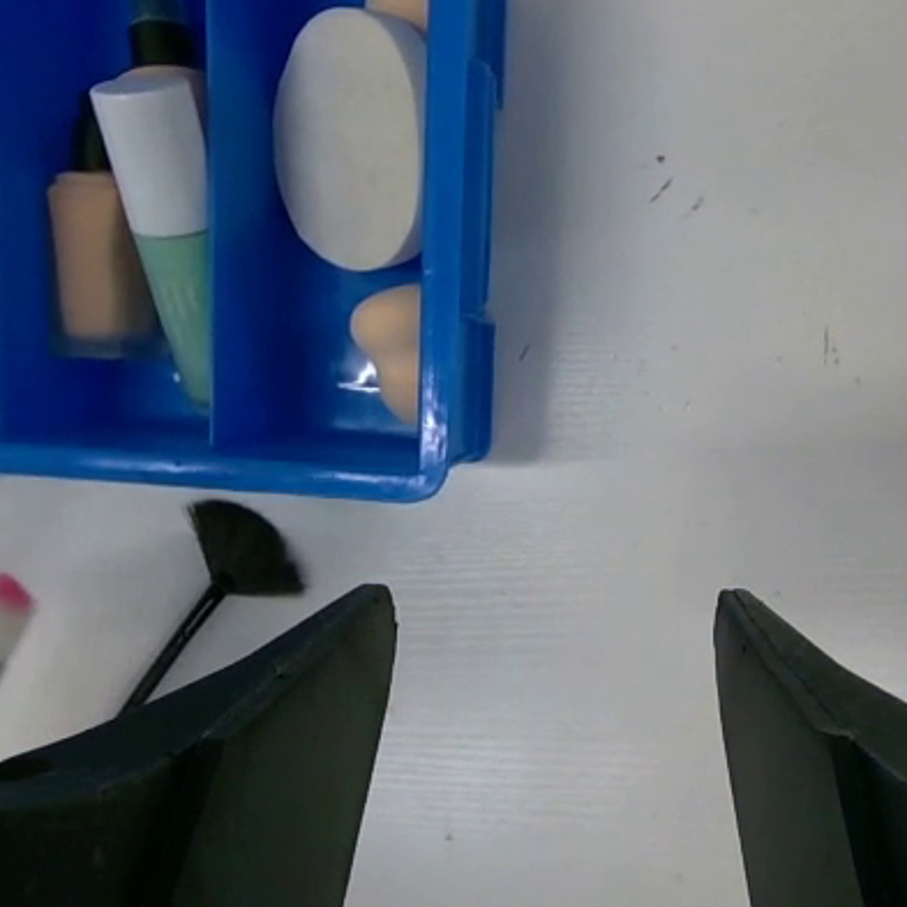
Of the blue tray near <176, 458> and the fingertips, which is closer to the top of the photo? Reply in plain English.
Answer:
The blue tray near <176, 458> is closer to the top edge than the fingertips.
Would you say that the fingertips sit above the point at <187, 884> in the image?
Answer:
Yes.
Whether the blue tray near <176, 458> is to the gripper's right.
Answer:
No.
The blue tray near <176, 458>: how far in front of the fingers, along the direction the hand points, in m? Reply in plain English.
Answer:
In the gripper's forward direction, the gap from the tips to the blue tray near <176, 458> measures 0.115 meters.
